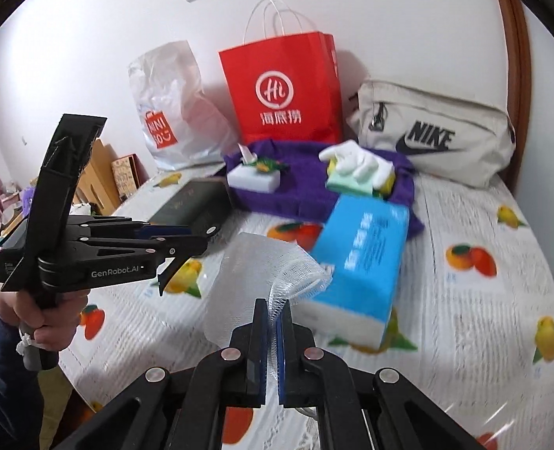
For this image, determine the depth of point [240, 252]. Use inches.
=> 5.9 inches
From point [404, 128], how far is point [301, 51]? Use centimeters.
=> 24.6 centimeters
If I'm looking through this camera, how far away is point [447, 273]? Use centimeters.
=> 23.4 centimeters
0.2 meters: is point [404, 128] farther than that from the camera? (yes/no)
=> yes
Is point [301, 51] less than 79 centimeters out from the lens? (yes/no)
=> yes
